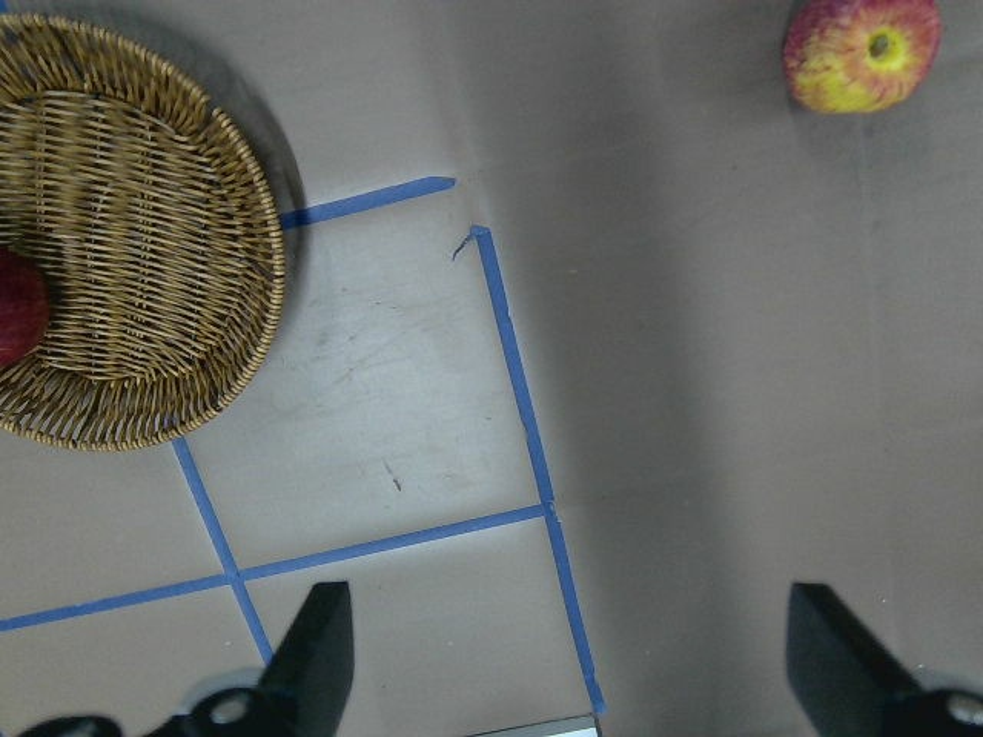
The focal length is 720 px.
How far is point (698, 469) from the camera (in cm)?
50.8
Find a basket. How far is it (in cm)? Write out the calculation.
Location: (139, 200)
Edges: (142, 48), (142, 446)
Size in the image = 446 − 48 = 398 px
Actual size ≈ 23.3 cm
Depth = focal length × actual size ÷ size in the image = 720 × 23.3 ÷ 398 = 42.2 cm
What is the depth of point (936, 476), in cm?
51.4
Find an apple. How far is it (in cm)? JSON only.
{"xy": [857, 54], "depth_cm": 36.6}
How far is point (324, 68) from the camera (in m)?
0.418
